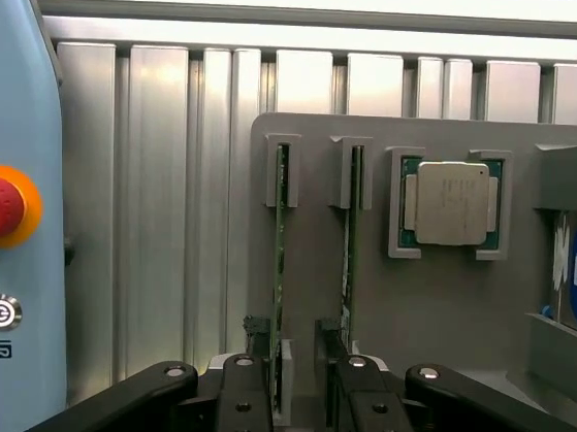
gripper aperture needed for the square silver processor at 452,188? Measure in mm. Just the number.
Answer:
38
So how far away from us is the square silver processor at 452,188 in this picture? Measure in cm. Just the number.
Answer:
20.9
